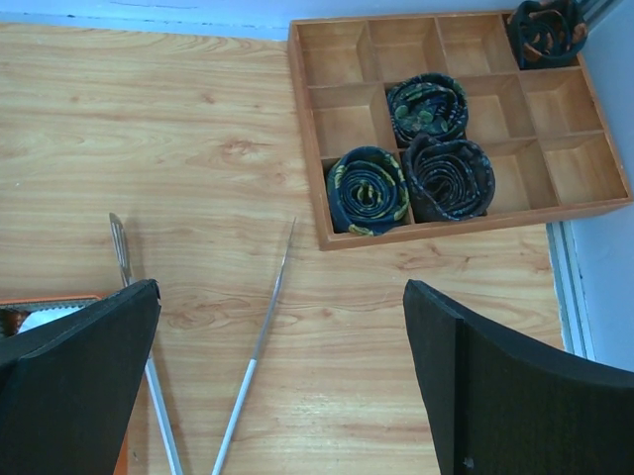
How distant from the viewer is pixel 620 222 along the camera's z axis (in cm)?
49.5

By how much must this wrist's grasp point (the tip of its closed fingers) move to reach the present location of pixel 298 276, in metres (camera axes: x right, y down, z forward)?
(-0.007, 0.022, 0.301)

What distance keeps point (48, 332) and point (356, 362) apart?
0.37 metres

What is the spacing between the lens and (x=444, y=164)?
466 millimetres

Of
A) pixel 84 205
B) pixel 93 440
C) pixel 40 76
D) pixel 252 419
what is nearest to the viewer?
pixel 93 440

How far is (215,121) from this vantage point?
48.2cm

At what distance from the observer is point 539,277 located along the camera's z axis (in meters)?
0.49

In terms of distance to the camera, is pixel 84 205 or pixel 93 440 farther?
pixel 84 205

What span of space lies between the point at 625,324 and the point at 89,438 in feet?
1.84

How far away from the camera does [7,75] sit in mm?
459

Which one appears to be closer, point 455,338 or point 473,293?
point 455,338

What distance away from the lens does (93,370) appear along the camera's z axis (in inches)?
3.96

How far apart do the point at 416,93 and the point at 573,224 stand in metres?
0.28

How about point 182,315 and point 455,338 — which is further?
point 182,315

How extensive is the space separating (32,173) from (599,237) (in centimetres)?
65.0

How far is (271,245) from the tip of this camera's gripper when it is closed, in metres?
0.31

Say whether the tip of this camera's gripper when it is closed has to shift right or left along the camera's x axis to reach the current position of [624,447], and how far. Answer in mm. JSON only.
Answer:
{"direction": "right", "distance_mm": 52}

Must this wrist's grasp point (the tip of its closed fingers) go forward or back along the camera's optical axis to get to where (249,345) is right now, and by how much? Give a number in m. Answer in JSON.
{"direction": "forward", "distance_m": 0.276}

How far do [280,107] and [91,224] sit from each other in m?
0.25

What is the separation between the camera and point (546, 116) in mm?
541

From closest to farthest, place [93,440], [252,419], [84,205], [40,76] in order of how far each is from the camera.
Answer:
[93,440]
[252,419]
[84,205]
[40,76]

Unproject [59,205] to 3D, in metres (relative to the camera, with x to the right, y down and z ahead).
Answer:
(-0.270, -0.034, 0.431)

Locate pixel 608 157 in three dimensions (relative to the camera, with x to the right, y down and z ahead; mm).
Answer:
(329, -90, 493)

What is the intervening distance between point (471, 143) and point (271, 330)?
280 mm

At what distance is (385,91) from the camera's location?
482mm

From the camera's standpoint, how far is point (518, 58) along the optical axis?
505 millimetres

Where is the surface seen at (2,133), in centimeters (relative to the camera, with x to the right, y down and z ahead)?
(-34.2, -11.4, 44.2)
